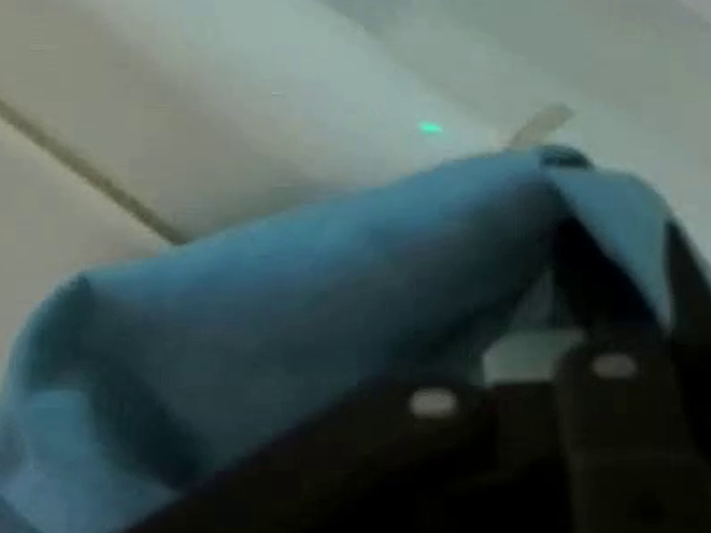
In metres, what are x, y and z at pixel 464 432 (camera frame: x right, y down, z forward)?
(0.010, 0.015, 0.118)

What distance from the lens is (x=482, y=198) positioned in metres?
0.16

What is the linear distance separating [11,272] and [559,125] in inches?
4.02

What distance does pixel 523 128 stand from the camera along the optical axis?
224mm

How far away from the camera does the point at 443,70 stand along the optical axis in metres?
0.23

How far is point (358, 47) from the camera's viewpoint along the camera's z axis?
0.22 m

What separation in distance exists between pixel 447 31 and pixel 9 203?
8.7 cm

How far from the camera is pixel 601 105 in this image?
25.7 centimetres

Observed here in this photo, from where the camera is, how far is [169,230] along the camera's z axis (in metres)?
0.22

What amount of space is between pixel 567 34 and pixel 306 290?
0.14m

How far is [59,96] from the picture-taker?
0.724 feet

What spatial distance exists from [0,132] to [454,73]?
3.16 inches

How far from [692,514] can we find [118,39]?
14.3cm

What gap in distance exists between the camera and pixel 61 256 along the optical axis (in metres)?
0.23

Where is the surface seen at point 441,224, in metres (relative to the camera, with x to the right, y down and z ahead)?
(0.011, -0.005, 0.163)

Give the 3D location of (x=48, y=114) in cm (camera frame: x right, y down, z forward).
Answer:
(-5.2, -2.6, 22.3)

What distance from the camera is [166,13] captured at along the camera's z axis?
8.32 inches

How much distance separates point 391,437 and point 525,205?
0.05 metres
